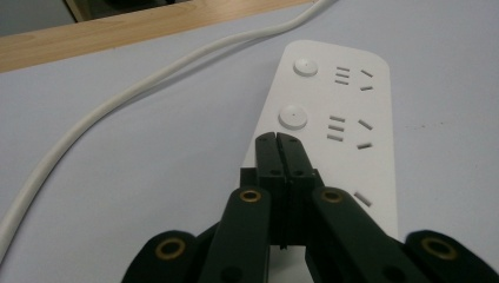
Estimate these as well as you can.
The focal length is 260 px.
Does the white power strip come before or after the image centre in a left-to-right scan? after
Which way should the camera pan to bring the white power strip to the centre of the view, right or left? right
